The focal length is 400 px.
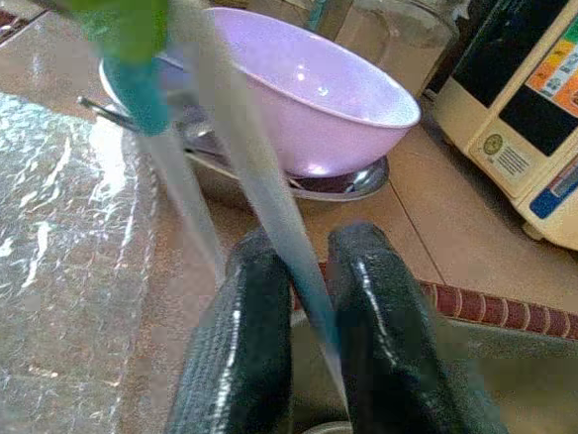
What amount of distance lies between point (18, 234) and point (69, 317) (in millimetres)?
41

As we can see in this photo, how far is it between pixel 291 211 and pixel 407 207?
0.230m

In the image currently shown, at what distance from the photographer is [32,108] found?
202mm

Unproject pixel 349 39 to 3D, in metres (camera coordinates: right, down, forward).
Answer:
(0.056, -0.164, 0.368)

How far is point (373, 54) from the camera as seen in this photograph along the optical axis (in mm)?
372

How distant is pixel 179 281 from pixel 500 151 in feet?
0.998

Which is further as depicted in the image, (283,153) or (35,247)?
(283,153)

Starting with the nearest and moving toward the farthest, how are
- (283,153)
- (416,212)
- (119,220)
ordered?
(119,220) < (283,153) < (416,212)

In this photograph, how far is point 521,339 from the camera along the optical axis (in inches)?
10.14

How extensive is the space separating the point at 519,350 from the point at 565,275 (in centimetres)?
9.0

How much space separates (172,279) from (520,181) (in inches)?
11.38

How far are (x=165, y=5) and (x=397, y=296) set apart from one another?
5.7cm

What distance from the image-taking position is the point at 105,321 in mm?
133

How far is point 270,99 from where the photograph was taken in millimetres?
183

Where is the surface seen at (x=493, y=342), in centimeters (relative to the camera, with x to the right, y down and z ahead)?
(12.8, 7.9, 25.4)

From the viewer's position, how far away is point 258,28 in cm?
27.1

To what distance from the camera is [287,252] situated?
0.262 feet

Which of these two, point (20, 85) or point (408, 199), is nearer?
point (20, 85)

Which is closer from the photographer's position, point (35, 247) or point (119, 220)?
point (35, 247)

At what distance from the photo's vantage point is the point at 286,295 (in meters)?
0.070

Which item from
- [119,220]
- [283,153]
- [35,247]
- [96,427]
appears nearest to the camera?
[96,427]

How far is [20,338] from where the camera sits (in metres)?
0.117

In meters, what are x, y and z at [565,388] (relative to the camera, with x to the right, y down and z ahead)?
(0.191, 0.119, 0.282)
